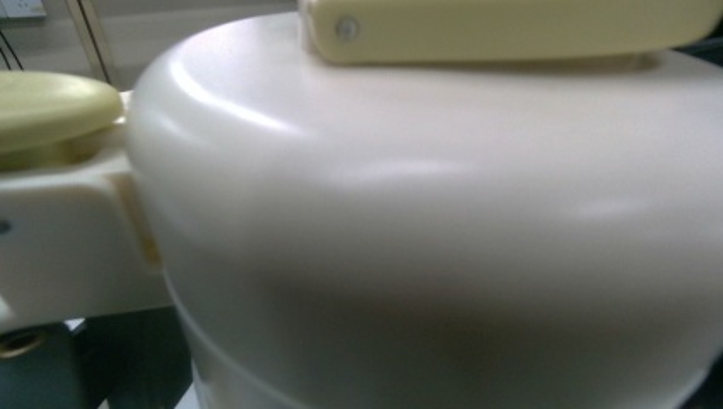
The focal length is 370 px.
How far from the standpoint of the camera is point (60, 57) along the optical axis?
111.1 cm

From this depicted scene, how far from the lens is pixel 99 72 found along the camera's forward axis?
119.6 centimetres

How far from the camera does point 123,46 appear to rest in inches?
47.82

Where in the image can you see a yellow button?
(52, 106)

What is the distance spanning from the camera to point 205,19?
134.2 centimetres

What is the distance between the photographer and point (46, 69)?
110.2 cm
